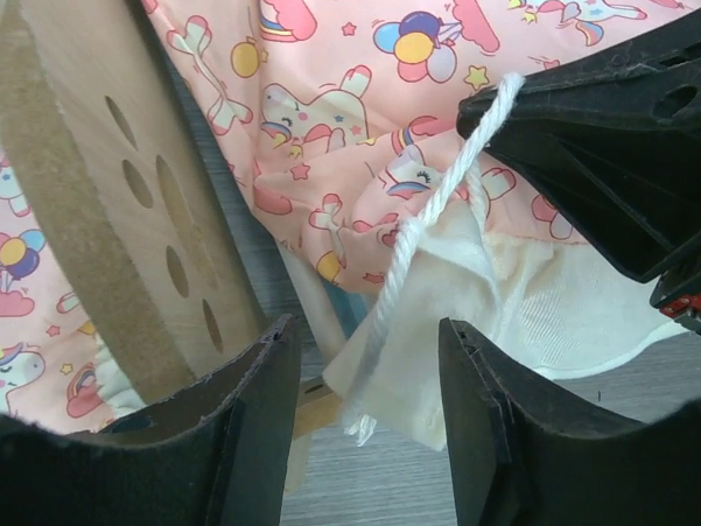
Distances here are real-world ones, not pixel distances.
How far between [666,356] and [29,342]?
415 millimetres

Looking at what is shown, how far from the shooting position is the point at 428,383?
0.16 m

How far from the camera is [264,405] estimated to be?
0.317 ft

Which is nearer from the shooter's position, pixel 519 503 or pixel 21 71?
pixel 519 503

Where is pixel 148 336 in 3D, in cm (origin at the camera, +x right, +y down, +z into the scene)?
(-4.2, 1.5, 10.9)

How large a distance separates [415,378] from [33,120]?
12.0 centimetres

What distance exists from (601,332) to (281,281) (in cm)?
19.9

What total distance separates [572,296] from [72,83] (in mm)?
195

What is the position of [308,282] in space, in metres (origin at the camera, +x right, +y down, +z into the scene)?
(-0.018, 0.009, 0.229)

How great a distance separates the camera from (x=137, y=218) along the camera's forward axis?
121mm

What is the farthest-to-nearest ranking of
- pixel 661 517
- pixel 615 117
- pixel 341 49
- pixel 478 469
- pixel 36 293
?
pixel 36 293, pixel 341 49, pixel 615 117, pixel 478 469, pixel 661 517

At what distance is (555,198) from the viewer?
0.520 ft

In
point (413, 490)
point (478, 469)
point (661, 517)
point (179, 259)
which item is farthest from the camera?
point (413, 490)

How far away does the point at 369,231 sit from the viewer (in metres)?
0.21

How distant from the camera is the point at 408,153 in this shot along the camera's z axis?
212mm

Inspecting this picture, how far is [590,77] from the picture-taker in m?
0.12

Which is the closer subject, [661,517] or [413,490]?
[661,517]

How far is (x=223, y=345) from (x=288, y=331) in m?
0.04

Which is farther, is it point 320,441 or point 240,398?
point 320,441

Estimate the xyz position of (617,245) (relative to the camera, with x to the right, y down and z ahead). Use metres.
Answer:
(0.083, -0.005, 0.150)

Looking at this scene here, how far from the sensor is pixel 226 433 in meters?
0.07

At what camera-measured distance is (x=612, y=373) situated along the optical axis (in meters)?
0.35

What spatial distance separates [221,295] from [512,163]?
0.11 metres
